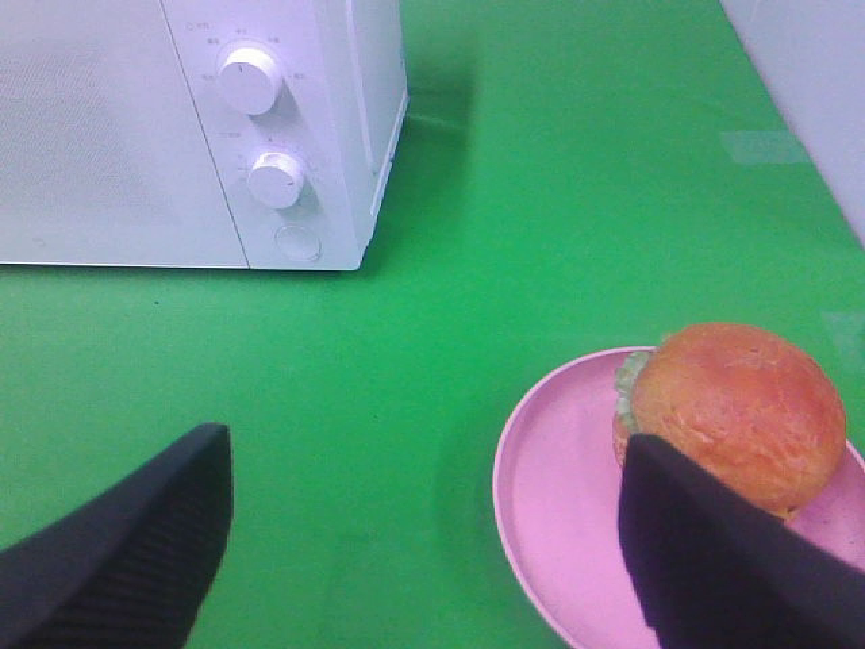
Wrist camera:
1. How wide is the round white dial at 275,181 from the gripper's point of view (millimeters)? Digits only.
35
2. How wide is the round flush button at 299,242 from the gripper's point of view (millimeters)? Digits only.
34
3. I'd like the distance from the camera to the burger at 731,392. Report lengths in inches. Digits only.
13.2
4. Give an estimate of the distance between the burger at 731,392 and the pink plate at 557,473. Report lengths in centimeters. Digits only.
12.1
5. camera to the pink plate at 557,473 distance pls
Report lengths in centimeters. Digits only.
41.3
